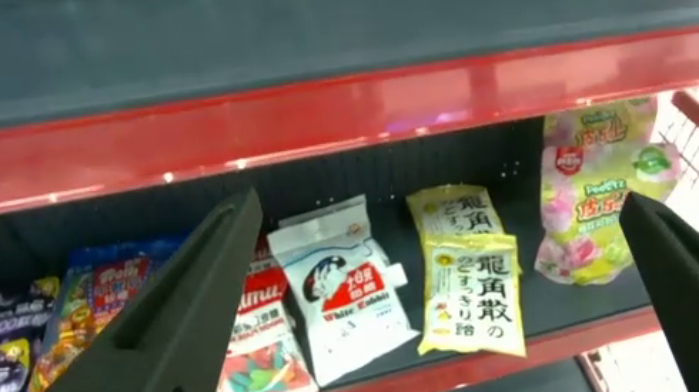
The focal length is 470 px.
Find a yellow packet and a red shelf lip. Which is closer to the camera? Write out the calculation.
Yellow packet: at (474, 320), depth: about 59.3 cm
Red shelf lip: at (36, 164), depth: about 23.4 cm
Compare the depths: 23.4 < 59.3
Closer: red shelf lip
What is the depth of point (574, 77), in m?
0.28
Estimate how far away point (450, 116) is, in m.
0.27
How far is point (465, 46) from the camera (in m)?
0.27
